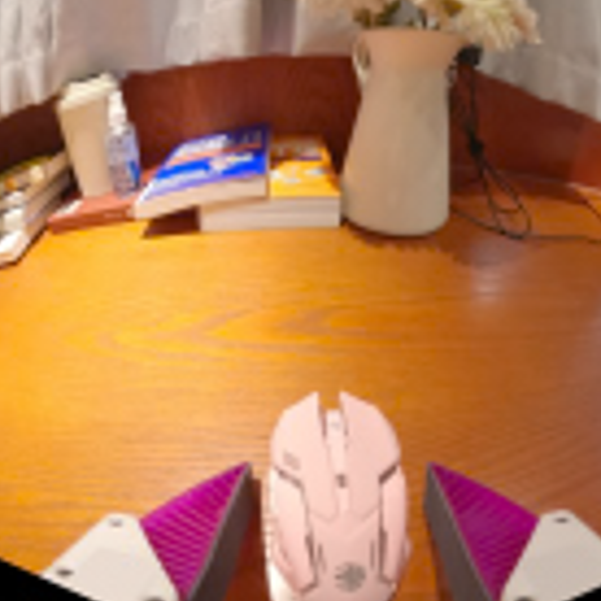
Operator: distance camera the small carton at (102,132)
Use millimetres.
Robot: Approximately 396 millimetres.
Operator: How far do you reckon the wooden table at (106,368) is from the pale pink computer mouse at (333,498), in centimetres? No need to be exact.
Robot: Somewhere around 20 centimetres.
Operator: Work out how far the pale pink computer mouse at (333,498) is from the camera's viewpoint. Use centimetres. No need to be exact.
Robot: Its depth is about 15 centimetres.
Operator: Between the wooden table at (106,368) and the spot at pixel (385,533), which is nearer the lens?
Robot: The spot at pixel (385,533) is closest.
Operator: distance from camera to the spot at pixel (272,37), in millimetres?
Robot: Roughly 367 millimetres.
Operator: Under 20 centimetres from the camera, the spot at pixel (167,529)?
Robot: Yes.
